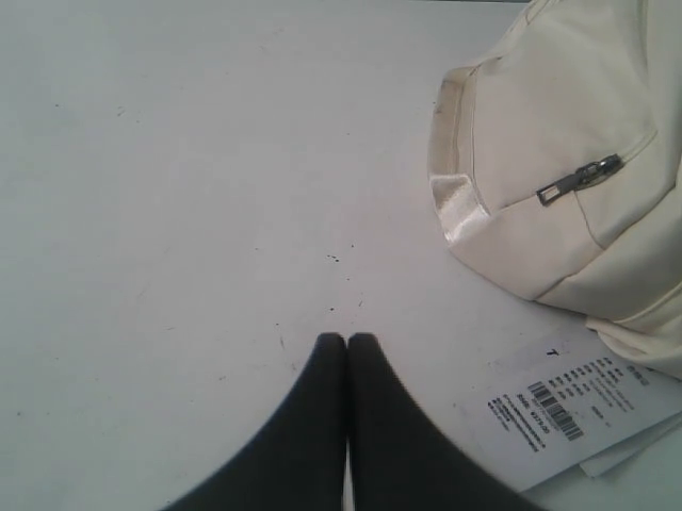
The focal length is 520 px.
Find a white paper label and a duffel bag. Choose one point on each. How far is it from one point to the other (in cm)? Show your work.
White paper label: at (581, 402), depth ≈ 18.2 cm
Duffel bag: at (575, 139), depth ≈ 19.6 cm
Offset in the image plane ≈ 9.3 cm
Depth offset = 19.6 - 18.2 = 1.4 cm
Distance = √(offset in the image plane² + depth offset²) = √(9.3² + 1.4²) = 9.4 cm
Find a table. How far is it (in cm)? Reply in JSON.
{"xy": [161, 213], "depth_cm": 25.1}
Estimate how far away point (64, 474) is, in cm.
15.4
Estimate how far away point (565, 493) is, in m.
0.159
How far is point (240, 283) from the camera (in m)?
0.217
